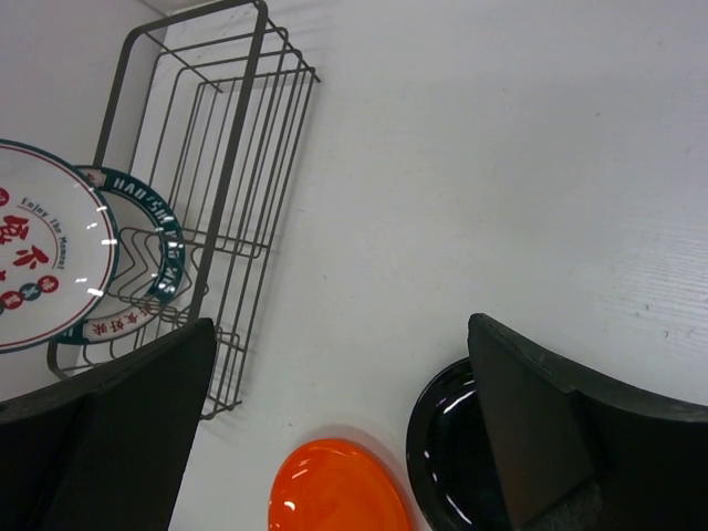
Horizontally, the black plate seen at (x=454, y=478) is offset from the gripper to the right.
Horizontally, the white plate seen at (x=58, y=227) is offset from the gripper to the left.
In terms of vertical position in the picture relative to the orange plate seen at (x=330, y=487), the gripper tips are further up.
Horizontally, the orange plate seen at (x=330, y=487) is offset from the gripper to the left.
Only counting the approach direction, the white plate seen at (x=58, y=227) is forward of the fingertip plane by 23.0 cm.
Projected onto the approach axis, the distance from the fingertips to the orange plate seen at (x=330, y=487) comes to 1.6 cm.
